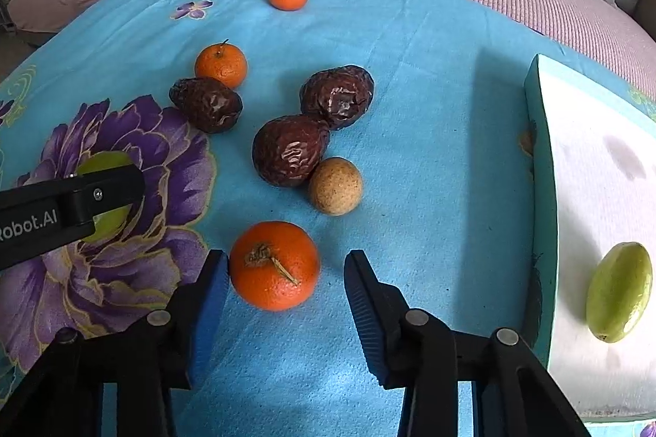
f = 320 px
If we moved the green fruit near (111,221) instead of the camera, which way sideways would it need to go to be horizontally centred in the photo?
right

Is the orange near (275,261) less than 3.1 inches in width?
yes

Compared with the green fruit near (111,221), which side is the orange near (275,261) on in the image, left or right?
right

